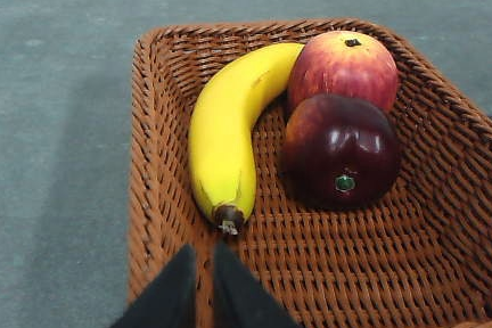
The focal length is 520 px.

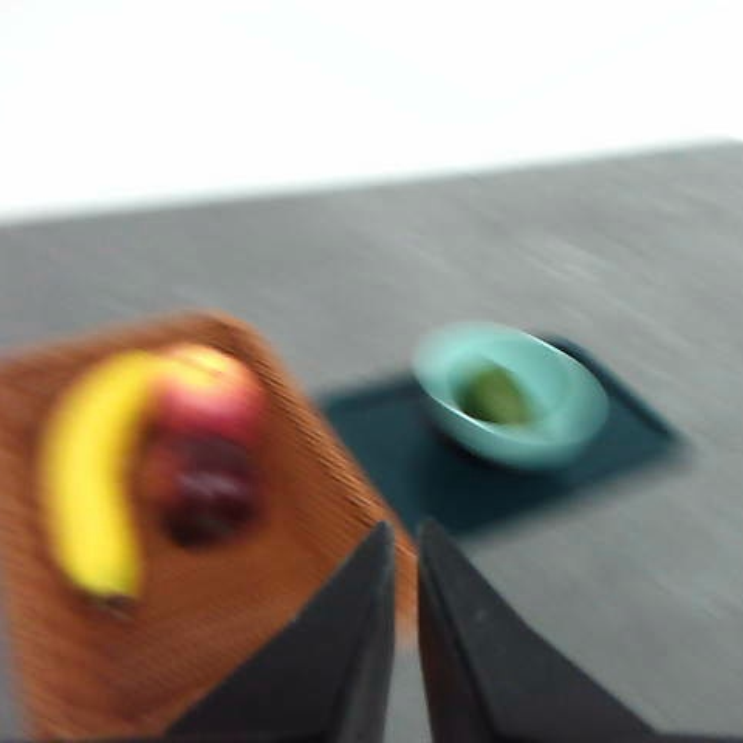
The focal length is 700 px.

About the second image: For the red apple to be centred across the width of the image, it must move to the right.
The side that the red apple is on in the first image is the right.
